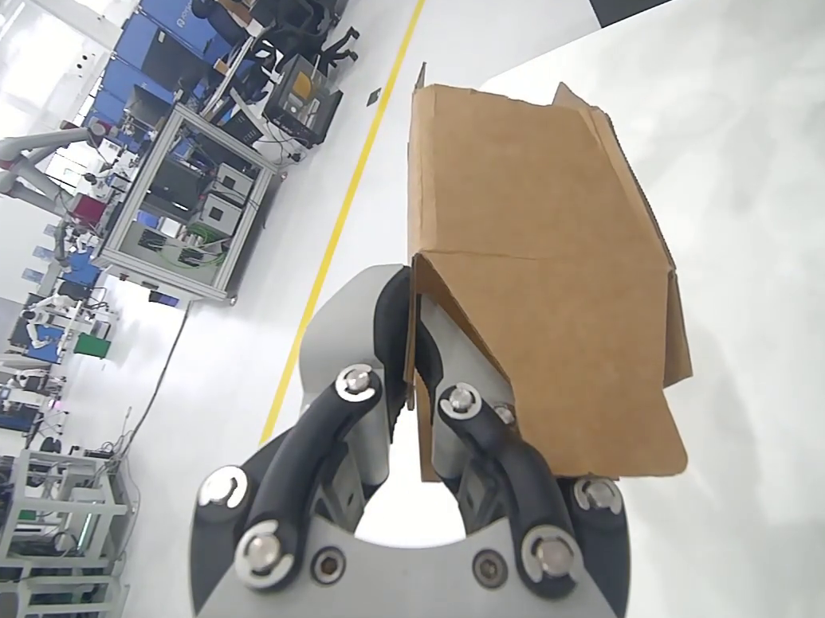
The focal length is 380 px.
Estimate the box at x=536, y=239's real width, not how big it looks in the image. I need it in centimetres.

Around 8.1 centimetres across.

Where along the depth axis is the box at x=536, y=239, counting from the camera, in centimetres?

Roughly 11.4 centimetres from the viewpoint.

